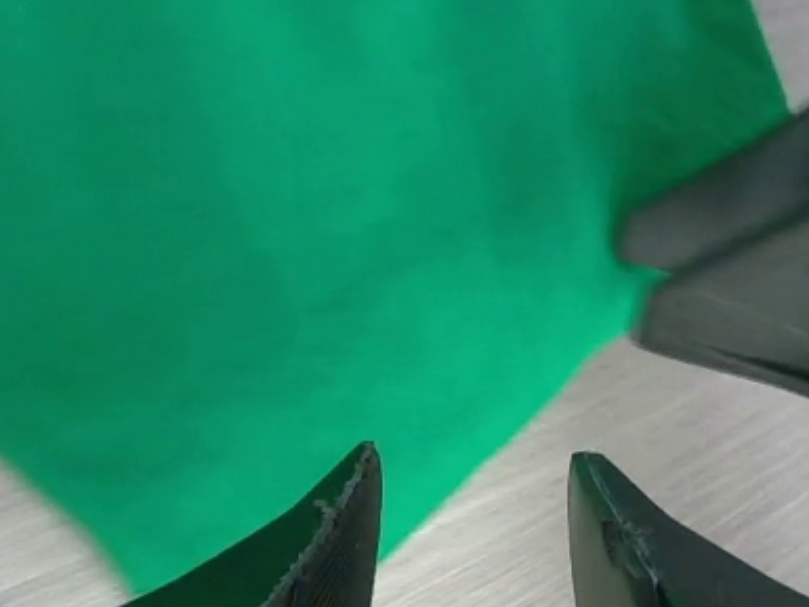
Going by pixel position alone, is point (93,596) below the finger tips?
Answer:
Yes.
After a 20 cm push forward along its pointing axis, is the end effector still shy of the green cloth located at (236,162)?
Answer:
no
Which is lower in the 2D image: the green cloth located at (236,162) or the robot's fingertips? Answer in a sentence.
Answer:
The robot's fingertips are lower in the 2D image.
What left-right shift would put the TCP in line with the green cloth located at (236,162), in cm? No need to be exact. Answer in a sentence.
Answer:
To be in line with the green cloth located at (236,162), the fingertips should slide 6 cm to the left.
